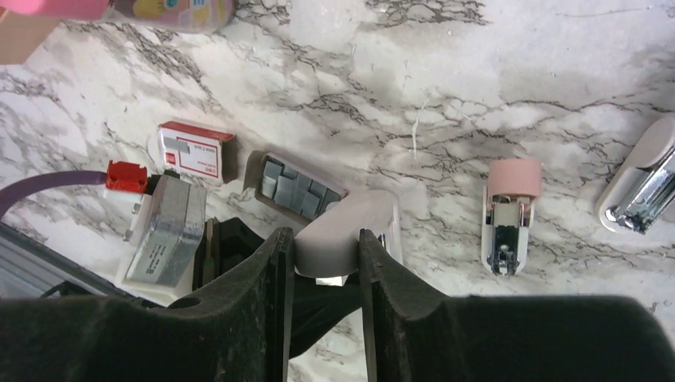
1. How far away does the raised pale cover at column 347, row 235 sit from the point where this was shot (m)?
0.141 metres
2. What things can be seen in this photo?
There are small staplers, a red-and-white cardboard sleeve, a tray of grey staple strips, black gripper fingers, a purple cable with a red connector, and some pink items, on a marble-patterned surface.
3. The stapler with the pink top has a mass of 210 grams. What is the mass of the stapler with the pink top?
Its mass is 210 grams.
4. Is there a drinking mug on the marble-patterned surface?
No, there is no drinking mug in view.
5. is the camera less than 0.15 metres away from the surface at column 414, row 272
no
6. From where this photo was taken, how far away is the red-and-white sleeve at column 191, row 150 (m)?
0.281 metres
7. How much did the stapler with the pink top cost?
Can't tell from the photo.
